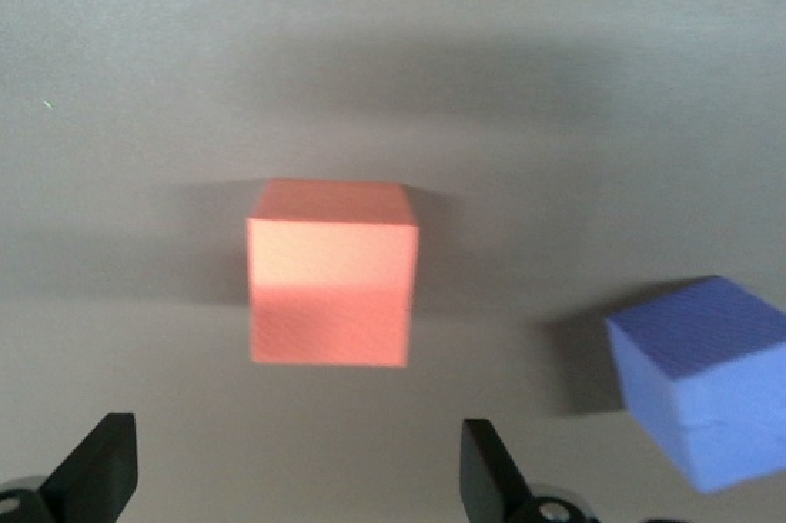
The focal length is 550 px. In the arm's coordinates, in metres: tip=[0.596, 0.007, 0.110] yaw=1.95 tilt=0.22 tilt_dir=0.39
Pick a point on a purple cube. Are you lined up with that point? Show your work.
Purple cube: pixel (698, 352)
Spot straight below the gripper: (307, 356)
Error right in the image ≈ 0.165 m
Error up in the image ≈ -0.010 m
Image right, in the arm's axes = (cos(yaw), sin(yaw)) = (cos(1.95), sin(1.95)) = (-0.370, 0.929)
Image up, in the arm's axes = (-sin(yaw), cos(yaw)) = (-0.929, -0.370)
Move = error right * image right + error up * image up = 0.165 * (-0.370, 0.929) + (-0.010) * (-0.929, -0.370) = (-0.052, 0.157) m
New position = tip + move = (0.596, 0.007) + (-0.052, 0.157) = (0.544, 0.164) m
Distance to move = sqrt((-0.052)^2 + 0.157^2) = 0.165 m
Lined up (within 0.02 m)? 0.165 >= 0.02, so no
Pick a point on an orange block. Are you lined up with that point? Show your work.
Orange block: pixel (331, 245)
Spot straight below the gripper: (307, 356)
Error right in the image ≈ 0.010 m
Error up in the image ≈ 0.046 m
Image right, in the arm's axes = (cos(yaw), sin(yaw)) = (cos(1.95), sin(1.95)) = (-0.370, 0.929)
Image up, in the arm's axes = (-sin(yaw), cos(yaw)) = (-0.929, -0.370)
Move = error right * image right + error up * image up = 0.010 * (-0.370, 0.929) + 0.046 * (-0.929, -0.370) = (-0.046, -0.008) m
New position = tip + move = (0.596, 0.007) + (-0.046, -0.008) = (0.550, -0.001) m
Distance to move = sqrt((-0.046)^2 + (-0.008)^2) = 0.047 m
Lined up (within 0.02 m)? 0.047 >= 0.02, so no
